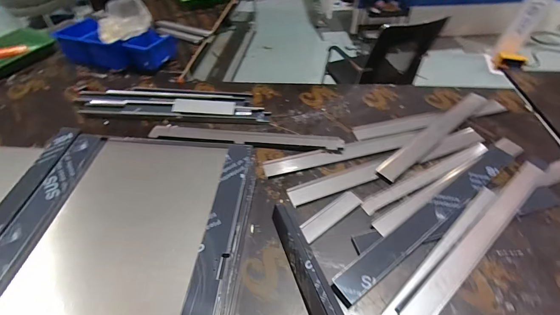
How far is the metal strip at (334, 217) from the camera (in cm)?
94.1
